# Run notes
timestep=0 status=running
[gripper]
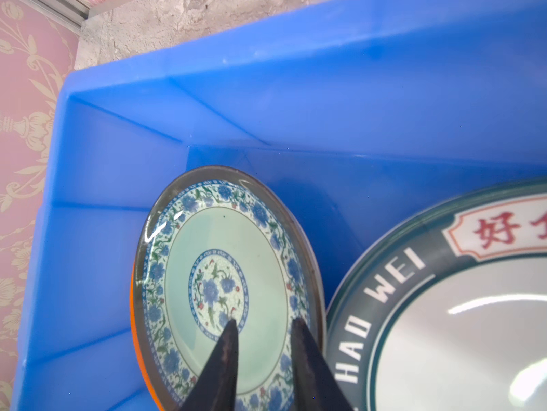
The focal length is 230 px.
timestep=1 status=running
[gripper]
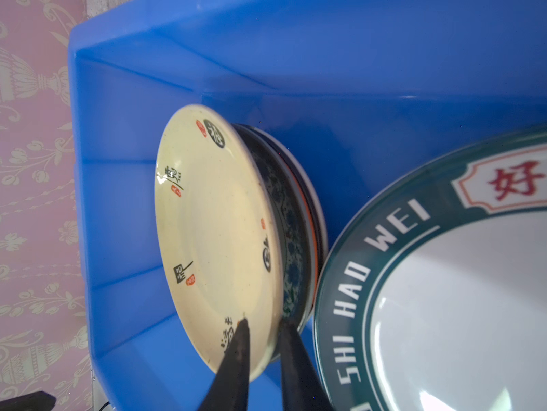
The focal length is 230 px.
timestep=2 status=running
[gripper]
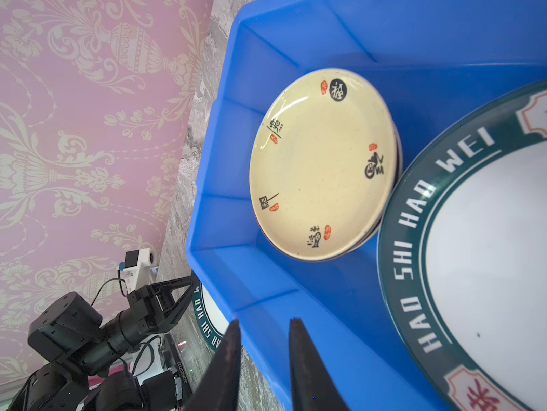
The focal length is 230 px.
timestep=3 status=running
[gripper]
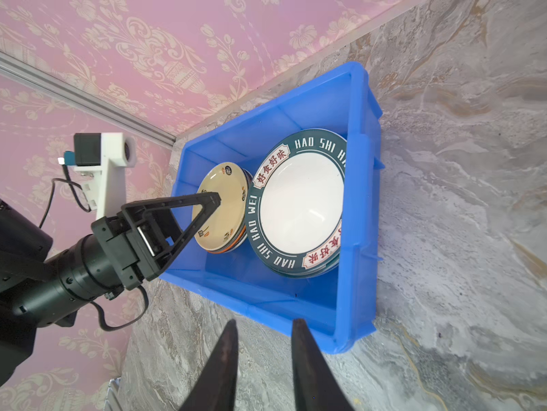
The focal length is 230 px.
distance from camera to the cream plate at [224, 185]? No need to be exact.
~17 in
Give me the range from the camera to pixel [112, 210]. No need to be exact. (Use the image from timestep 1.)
~7 in
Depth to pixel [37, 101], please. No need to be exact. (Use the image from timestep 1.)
~15 in
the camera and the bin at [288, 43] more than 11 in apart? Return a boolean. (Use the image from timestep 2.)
false
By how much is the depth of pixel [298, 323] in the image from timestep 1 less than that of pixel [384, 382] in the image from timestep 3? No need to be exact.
4 in
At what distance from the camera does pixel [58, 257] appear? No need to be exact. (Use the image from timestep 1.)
~19 in
